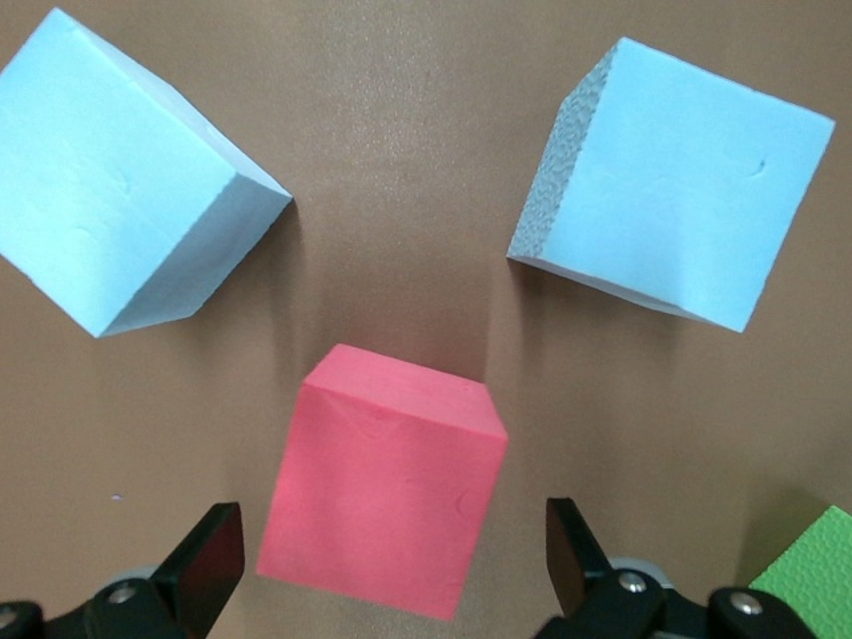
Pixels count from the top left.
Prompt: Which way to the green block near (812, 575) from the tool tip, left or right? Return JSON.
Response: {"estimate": "right"}

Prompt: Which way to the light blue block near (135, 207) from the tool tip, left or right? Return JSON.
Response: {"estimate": "left"}

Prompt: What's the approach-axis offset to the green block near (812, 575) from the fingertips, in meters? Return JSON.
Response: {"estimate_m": 0.027}

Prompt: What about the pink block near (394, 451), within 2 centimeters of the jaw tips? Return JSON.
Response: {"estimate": false}

